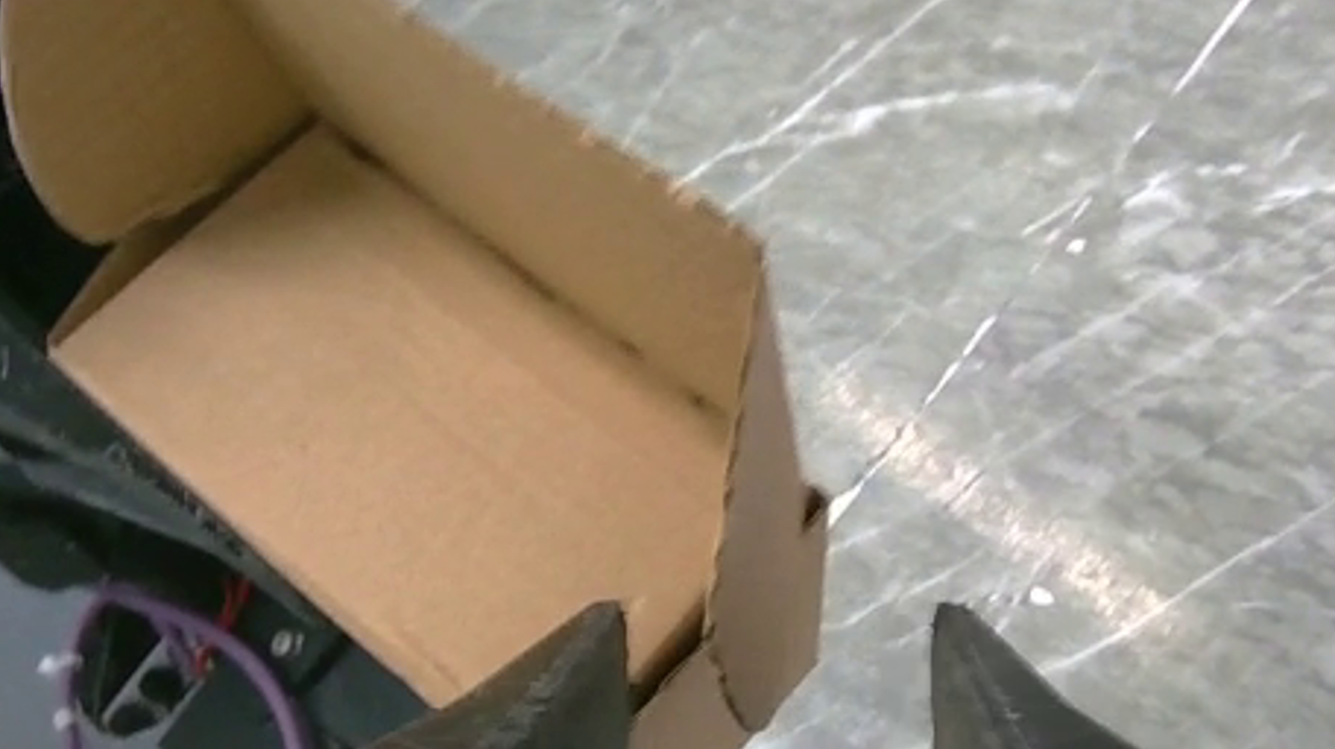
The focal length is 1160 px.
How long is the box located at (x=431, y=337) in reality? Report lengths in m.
about 0.15 m
